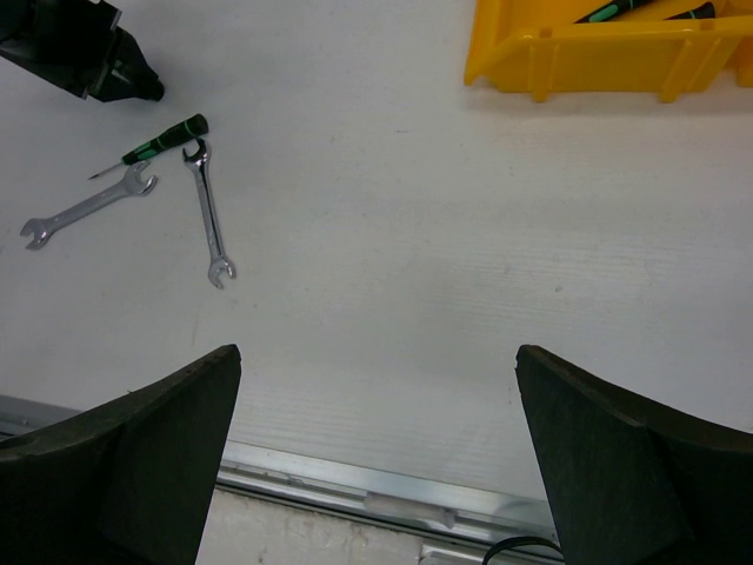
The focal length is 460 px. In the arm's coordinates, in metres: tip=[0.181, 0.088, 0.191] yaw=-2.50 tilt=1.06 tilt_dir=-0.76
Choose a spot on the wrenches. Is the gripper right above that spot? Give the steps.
Wrenches: pixel (88, 206)
Spot straight below the gripper: (459, 369)
Error right in the image ≈ -0.365 m
Error up in the image ≈ 0.168 m
Image right, in the arm's axes = (cos(yaw), sin(yaw)) = (cos(-2.50), sin(-2.50)) = (-0.801, -0.598)
Image up, in the arm's axes = (-sin(yaw), cos(yaw)) = (0.598, -0.801)
Move = error right · image right + error up · image up = -0.365 · (-0.801, -0.598) + 0.168 · (0.598, -0.801) = (0.393, 0.084) m
Target = tip + move = (0.181, 0.088) + (0.393, 0.084) = (0.574, 0.172) m
Length of the move = √(0.393² + 0.084²) = 0.402 m
Lined up (within 0.02 m)? 0.402 ≥ 0.02, so no
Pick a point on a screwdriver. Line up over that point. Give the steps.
Screwdriver: pixel (166, 140)
Spot straight below the gripper: (459, 369)
Error right in the image ≈ -0.266 m
Error up in the image ≈ 0.219 m
Image right, in the arm's axes = (cos(yaw), sin(yaw)) = (cos(-2.50), sin(-2.50)) = (-0.801, -0.598)
Image up, in the arm's axes = (-sin(yaw), cos(yaw)) = (0.598, -0.801)
Move = error right · image right + error up · image up = -0.266 · (-0.801, -0.598) + 0.219 · (0.598, -0.801) = (0.344, -0.016) m
Target = tip + move = (0.181, 0.088) + (0.344, -0.016) = (0.525, 0.072) m
Length of the move = √(0.344² + (-0.016)²) = 0.344 m
Lined up before moving (within 0.02 m)? 0.344 ≥ 0.02, so no
